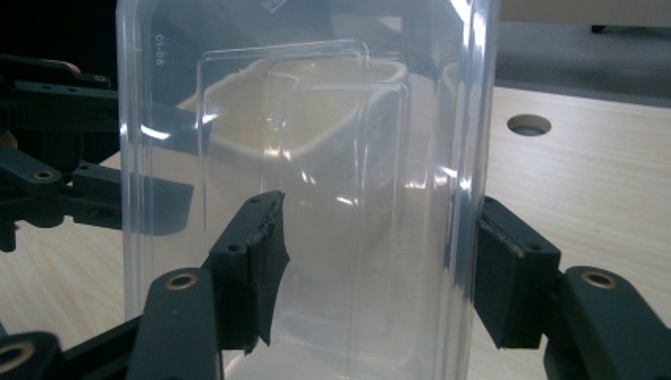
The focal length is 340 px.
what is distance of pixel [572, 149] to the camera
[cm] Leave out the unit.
39
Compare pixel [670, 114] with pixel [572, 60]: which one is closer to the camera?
pixel [670, 114]
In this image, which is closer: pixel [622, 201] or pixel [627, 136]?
pixel [622, 201]
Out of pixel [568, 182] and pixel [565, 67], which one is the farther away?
pixel [565, 67]
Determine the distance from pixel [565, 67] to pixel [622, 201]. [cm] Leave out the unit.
188
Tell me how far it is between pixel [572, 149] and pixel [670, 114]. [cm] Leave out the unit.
13
